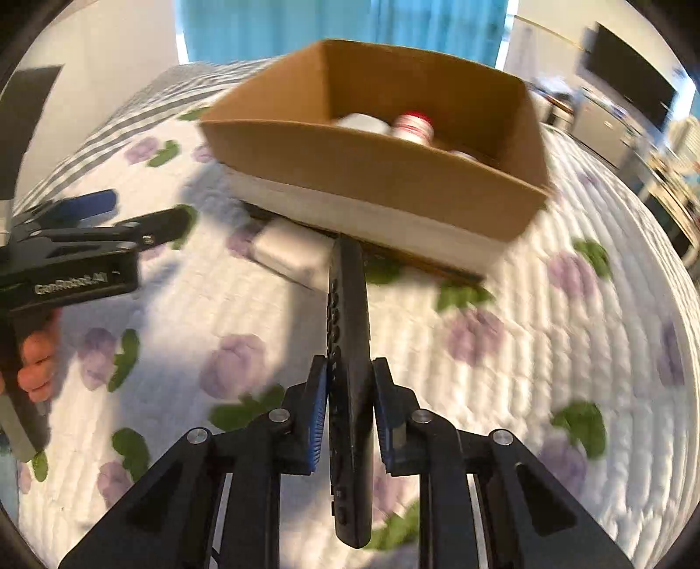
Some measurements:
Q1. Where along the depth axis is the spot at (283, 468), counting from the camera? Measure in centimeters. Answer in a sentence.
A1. The distance between the lens and the spot at (283, 468) is 6.1 cm.

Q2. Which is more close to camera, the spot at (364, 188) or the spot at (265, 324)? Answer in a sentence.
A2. Between the spot at (364, 188) and the spot at (265, 324), the one more in the foreground is the spot at (364, 188).

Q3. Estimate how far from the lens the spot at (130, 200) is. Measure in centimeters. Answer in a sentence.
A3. The spot at (130, 200) has a depth from the camera of 18.1 cm.

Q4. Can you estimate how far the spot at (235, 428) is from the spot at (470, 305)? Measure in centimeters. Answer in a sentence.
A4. The actual distance between the spot at (470, 305) and the spot at (235, 428) is close to 17.8 cm.

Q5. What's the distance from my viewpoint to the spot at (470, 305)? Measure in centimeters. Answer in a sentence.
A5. The distance from the camera to the spot at (470, 305) comes out to 18.3 cm.

